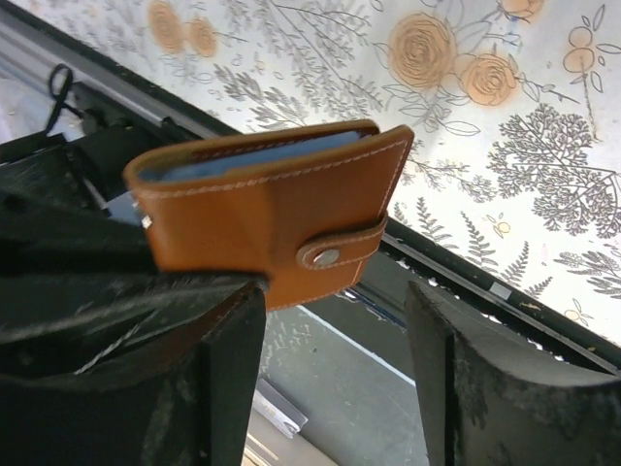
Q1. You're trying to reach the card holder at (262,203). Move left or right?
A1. left

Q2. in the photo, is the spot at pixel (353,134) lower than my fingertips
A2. no

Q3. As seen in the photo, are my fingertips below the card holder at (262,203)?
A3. yes

